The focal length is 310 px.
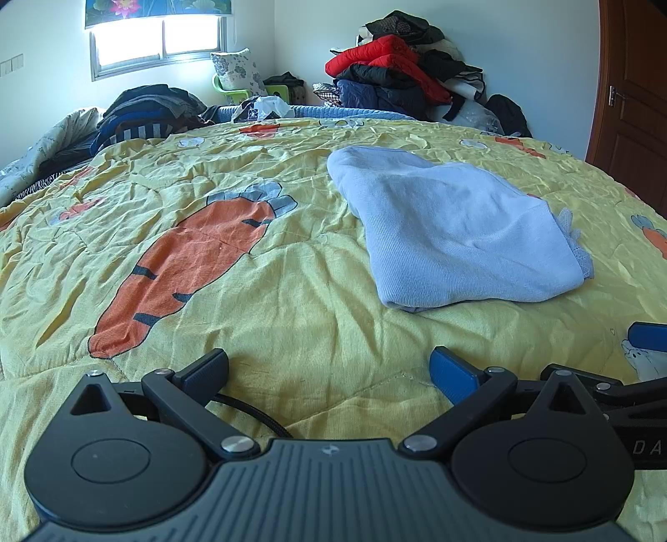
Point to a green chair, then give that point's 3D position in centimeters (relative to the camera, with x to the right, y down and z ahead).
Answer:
(238,94), at (-60.1, -120.9, 173.9)

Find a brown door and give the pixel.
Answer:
(634, 84)

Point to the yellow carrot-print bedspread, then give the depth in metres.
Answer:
(292, 300), 0.180 metres

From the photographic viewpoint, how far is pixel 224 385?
0.426 feet

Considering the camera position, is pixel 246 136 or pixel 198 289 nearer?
pixel 198 289

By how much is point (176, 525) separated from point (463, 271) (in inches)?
6.51

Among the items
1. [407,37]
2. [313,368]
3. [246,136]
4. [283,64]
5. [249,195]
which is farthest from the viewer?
[283,64]

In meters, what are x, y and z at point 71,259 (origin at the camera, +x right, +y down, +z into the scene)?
(-0.239, -0.017, 0.215)

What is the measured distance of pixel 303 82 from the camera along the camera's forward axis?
7.418 feet

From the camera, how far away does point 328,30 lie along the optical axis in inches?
74.63

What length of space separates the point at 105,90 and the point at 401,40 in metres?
1.788

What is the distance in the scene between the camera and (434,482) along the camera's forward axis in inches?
1.86

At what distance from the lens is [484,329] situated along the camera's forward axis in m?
0.152

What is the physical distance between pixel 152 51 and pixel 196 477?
2435 mm

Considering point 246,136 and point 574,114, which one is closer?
point 246,136

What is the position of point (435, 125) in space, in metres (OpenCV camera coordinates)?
(0.253, -0.365, 0.658)

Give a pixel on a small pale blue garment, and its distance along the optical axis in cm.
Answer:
(455,225), 19.9 cm

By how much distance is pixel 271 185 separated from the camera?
0.997 ft

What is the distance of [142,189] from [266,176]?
164mm

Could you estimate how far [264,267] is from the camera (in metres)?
0.201

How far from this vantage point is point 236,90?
172.8cm
